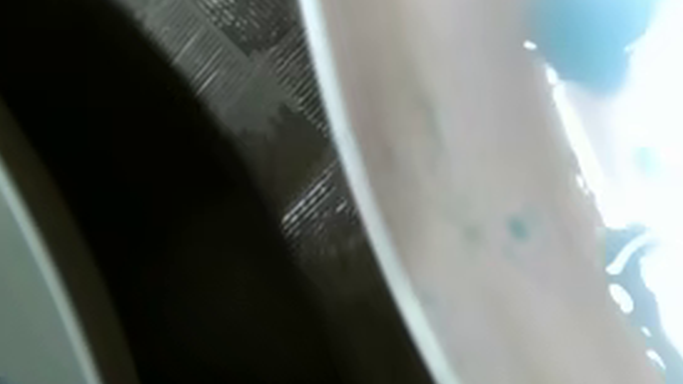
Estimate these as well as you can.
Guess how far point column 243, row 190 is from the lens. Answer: 8.8 centimetres
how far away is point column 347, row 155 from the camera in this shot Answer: 5.9 centimetres
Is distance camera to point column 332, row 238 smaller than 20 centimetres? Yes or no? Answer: yes
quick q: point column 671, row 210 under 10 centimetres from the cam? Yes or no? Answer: yes
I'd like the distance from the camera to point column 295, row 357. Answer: 8.9 centimetres
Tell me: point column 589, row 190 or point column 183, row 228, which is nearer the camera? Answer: point column 589, row 190
